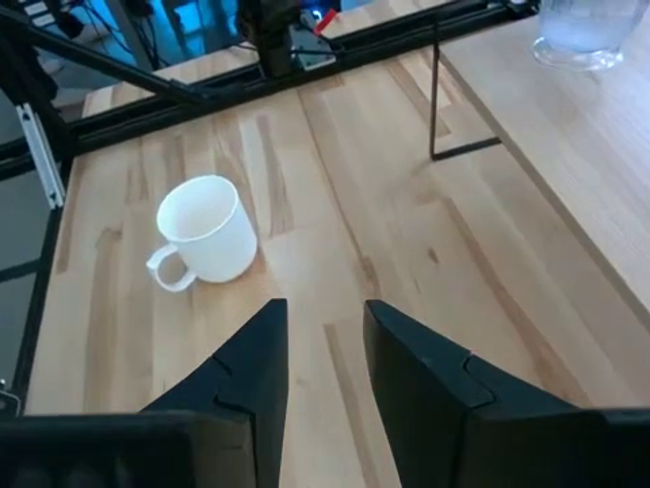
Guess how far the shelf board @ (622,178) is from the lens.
300 mm
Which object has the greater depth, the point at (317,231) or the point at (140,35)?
The point at (140,35)
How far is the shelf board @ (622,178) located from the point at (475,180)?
214 mm
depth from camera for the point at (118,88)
761 mm
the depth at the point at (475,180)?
511 mm
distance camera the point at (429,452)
73 mm
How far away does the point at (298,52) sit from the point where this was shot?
680 mm
